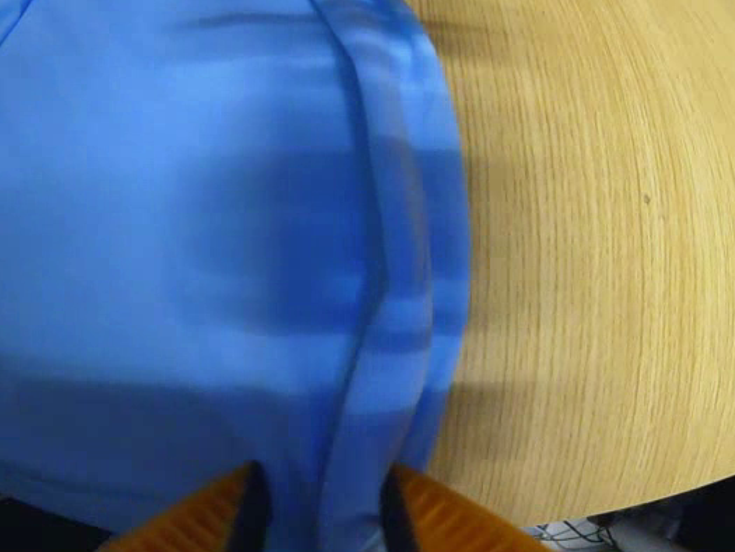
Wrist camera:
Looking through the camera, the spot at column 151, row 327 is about 13.2 cm away.
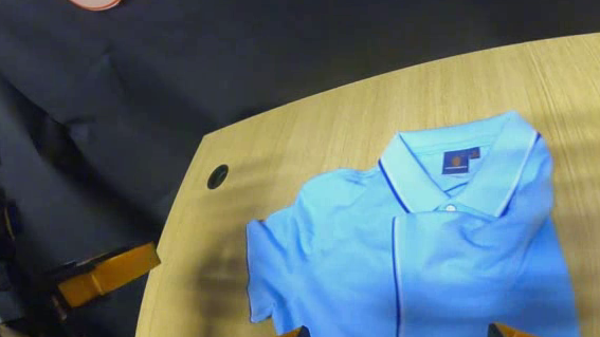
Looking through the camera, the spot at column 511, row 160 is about 27.6 cm away.
